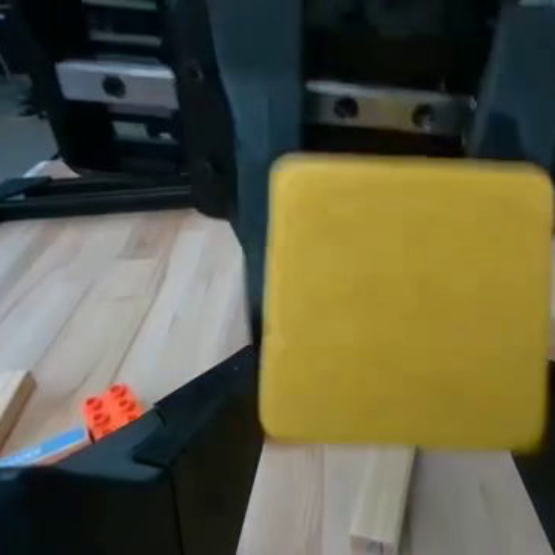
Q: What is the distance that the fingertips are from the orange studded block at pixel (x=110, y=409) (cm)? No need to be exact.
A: Approx. 27 centimetres.
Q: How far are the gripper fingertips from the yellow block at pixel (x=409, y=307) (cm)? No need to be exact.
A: Approx. 5 centimetres.
